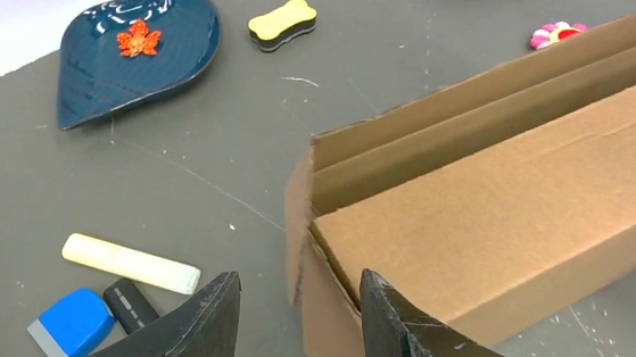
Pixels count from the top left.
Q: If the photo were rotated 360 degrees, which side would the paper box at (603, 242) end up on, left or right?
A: right
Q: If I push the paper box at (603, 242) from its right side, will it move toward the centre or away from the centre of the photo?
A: toward the centre
